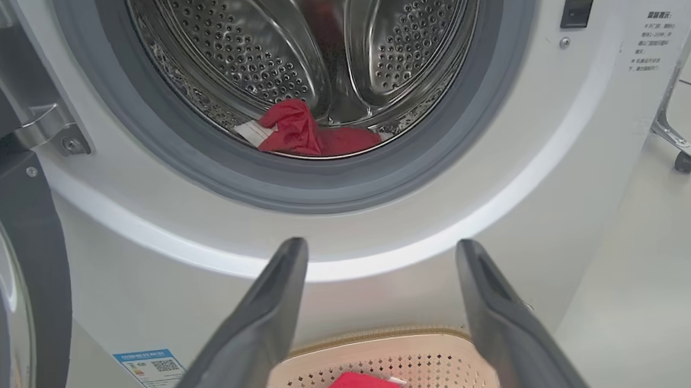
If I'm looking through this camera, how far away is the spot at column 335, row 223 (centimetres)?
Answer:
36.2 cm
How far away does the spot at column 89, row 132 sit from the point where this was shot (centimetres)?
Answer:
30.0 cm
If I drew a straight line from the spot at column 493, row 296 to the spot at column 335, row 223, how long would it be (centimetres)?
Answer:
28.9 cm
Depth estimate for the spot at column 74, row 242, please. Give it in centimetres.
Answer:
33.4 cm
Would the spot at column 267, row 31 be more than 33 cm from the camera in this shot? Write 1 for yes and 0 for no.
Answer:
1
